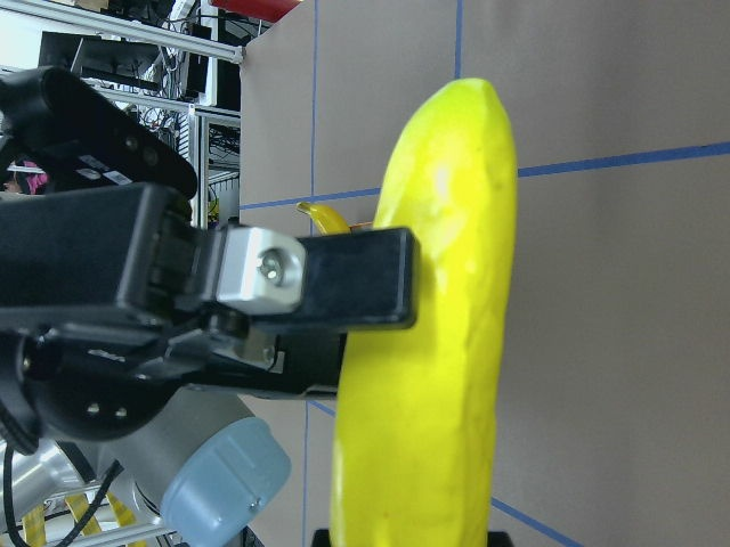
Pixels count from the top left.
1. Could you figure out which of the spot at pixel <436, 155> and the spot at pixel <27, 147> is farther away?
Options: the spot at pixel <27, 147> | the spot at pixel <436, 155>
the spot at pixel <27, 147>
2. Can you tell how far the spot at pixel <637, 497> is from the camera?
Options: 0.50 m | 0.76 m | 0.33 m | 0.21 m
0.50 m
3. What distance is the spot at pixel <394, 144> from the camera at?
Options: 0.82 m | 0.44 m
0.82 m
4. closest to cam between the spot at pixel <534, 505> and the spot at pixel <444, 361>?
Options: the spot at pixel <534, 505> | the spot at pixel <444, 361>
the spot at pixel <444, 361>
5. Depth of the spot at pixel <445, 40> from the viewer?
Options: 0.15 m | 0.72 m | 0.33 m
0.72 m
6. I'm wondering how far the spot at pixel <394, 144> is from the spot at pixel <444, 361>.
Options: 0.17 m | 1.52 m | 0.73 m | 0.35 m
0.73 m
